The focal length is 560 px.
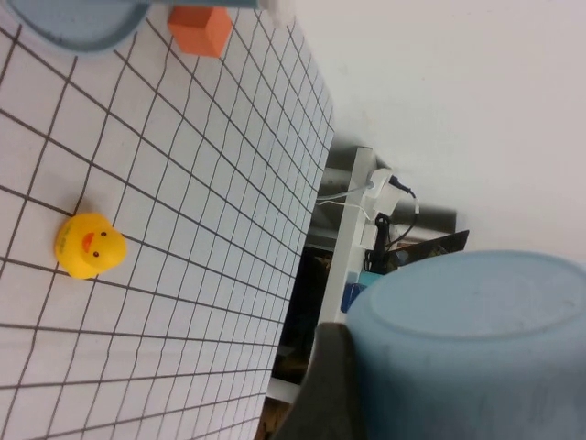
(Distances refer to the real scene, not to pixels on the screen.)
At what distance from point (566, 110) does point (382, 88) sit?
261 millimetres

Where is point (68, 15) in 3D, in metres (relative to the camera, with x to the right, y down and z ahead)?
(-0.153, -0.141, 0.377)

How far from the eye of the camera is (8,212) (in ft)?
1.196

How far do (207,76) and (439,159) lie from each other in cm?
61.6

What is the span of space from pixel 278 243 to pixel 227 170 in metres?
0.228

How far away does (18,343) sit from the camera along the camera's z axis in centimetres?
38.6

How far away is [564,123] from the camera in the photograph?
2.696 ft

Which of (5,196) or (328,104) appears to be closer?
(5,196)

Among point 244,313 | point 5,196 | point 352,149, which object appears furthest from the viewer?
point 352,149

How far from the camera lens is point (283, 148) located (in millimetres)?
784

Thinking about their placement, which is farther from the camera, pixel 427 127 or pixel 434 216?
pixel 434 216

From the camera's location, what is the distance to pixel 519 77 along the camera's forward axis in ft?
2.440

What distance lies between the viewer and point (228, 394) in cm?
75.3

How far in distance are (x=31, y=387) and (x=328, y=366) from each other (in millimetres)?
377

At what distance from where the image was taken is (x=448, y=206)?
129.0 cm

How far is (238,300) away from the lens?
729mm

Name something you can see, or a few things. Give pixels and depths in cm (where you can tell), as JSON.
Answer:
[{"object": "orange block", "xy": [200, 30], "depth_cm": 48.1}, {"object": "cup wall", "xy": [476, 348]}]

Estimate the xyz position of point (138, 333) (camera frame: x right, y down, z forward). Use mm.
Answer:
(-146, 100, 520)
